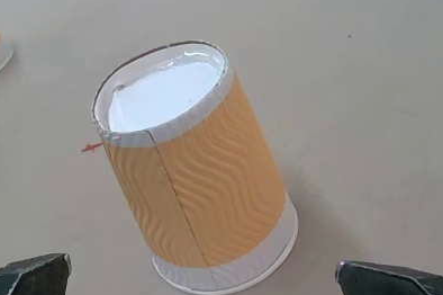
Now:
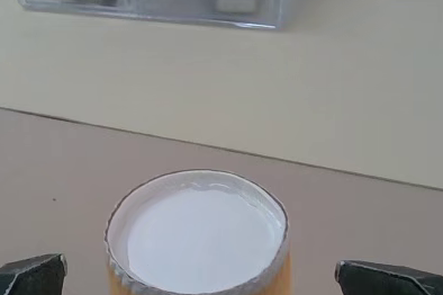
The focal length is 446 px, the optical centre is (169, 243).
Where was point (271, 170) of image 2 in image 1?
out of view
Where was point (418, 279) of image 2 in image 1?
on the gripper
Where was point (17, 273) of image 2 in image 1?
on the gripper
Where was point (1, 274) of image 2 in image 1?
on the gripper
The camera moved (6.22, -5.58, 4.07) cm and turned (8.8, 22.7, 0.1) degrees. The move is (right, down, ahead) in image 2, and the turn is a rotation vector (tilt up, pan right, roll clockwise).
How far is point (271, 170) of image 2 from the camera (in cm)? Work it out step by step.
In image 1: out of view, so can't triangulate
Depth by eye ≈ 28.4 cm
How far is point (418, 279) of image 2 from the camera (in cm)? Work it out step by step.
In image 1: it moves with the camera, so can't triangulate
Depth by eye ≈ 7.5 cm
